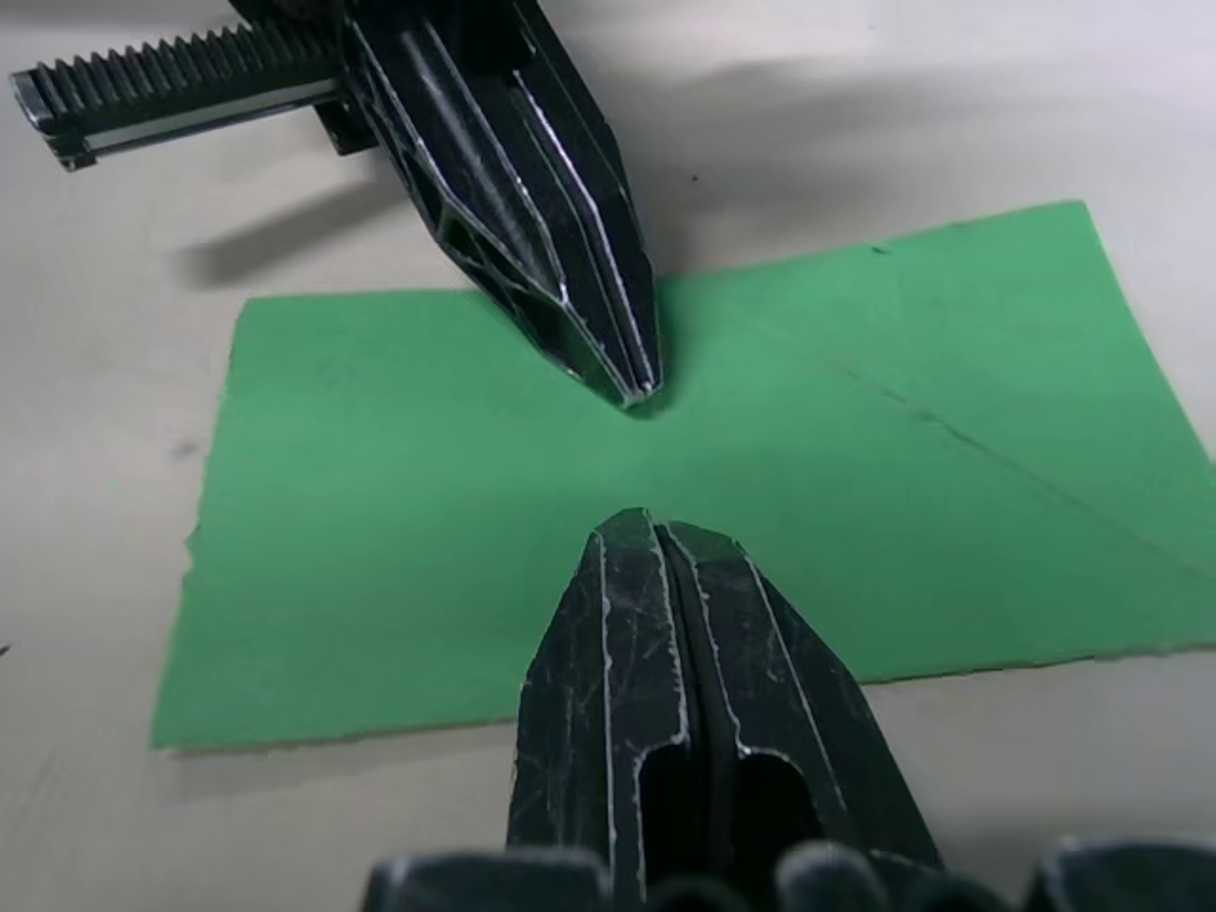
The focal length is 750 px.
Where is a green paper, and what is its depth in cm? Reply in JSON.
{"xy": [935, 428], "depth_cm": 11.9}
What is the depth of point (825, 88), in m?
0.169
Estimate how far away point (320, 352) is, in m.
0.133
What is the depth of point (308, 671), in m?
0.101
